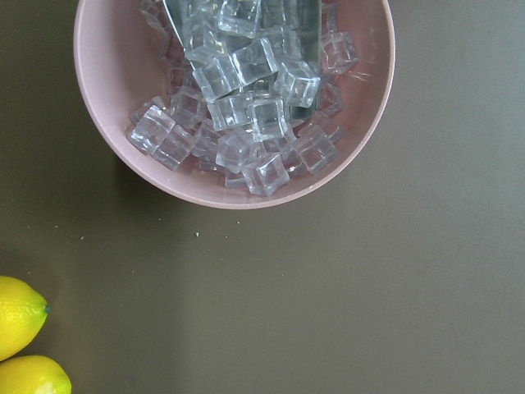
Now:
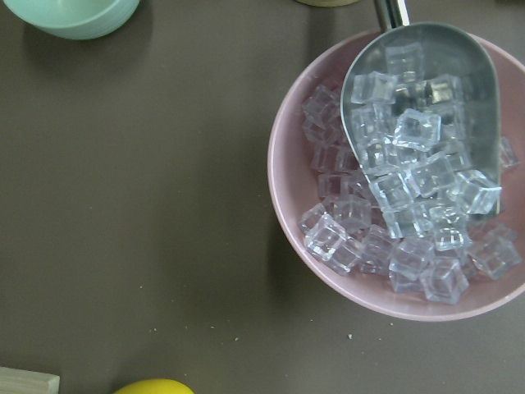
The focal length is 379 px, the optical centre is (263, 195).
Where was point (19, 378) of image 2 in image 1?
out of view
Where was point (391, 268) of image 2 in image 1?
[217, 161]
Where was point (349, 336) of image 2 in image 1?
[197, 234]
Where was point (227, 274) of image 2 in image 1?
[72, 173]
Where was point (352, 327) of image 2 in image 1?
[200, 226]
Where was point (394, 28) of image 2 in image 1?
out of view
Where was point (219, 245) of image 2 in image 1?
[62, 143]
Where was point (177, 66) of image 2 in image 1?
out of view
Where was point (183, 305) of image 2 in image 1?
[24, 204]
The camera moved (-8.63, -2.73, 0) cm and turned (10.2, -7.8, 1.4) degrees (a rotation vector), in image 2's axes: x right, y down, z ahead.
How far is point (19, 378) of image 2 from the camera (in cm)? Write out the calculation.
Match in image 1: out of view, so can't triangulate
Depth by eye ≈ 32.5 cm
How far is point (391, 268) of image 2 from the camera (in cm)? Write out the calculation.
Match in image 1: (217, 161)
Lens distortion: small
Corrected for the turn = (217, 161) rotated by (-10.2, 7.8, -1.4) degrees = (269, 229)
Shift in x = 269 − 391 = -122 px
Pixels from centre = 269 − 263 = 6 px
Depth = (focal length × move right − pixels from centre × move ahead) ÷ shift = (379 × (-8.63) − 6 × 0) ÷ (-122) = (-3270.77 − 0) ÷ (-122) = -3270.77 ÷ (-122) = 26.8 cm
